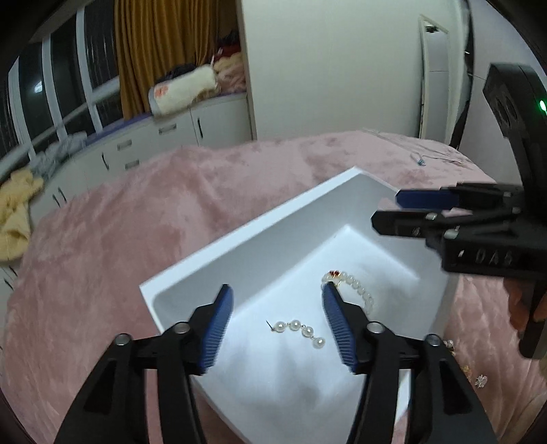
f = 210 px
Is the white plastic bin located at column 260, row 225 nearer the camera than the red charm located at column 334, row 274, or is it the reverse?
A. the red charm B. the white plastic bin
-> B. the white plastic bin
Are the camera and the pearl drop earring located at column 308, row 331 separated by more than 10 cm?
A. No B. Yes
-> B. Yes
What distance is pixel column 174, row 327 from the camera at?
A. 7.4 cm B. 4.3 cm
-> A. 7.4 cm
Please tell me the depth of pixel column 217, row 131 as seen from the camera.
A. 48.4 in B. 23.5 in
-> A. 48.4 in
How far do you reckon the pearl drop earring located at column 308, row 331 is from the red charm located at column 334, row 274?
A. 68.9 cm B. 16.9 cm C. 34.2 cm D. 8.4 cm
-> D. 8.4 cm
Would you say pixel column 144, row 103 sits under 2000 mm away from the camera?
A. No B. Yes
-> B. Yes
